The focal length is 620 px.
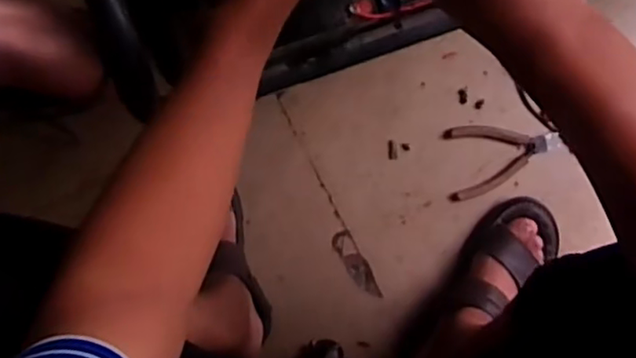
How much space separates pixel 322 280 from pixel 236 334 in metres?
0.165

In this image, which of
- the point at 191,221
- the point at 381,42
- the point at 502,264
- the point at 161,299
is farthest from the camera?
the point at 502,264

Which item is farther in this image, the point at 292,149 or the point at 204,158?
the point at 292,149

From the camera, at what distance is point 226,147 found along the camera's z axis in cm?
45.1

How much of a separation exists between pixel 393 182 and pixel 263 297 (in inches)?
9.40

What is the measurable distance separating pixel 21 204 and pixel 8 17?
39.7cm

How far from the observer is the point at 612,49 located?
34.5 centimetres

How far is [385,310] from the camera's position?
86.8 cm

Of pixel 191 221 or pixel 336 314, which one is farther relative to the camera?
pixel 336 314

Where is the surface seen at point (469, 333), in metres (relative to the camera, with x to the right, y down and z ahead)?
(0.172, 0.175, 0.698)

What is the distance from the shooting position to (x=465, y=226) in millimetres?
852

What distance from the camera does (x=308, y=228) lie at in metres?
0.861

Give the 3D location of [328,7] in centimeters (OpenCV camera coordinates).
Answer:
(1.0, -16.3, 58.4)

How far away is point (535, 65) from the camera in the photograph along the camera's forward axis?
34.8cm

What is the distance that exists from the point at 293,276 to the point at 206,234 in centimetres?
44.6

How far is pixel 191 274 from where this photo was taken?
1.359 feet

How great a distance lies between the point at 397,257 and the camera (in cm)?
85.3

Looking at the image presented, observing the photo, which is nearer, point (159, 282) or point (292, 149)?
point (159, 282)

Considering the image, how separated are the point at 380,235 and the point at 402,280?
6.9 cm

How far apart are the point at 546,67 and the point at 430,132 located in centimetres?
49.9

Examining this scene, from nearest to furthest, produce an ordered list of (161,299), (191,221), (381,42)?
(161,299), (191,221), (381,42)

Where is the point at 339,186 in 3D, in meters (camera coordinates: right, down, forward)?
(0.030, 0.010, 0.853)

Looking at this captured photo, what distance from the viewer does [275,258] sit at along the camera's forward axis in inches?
33.89
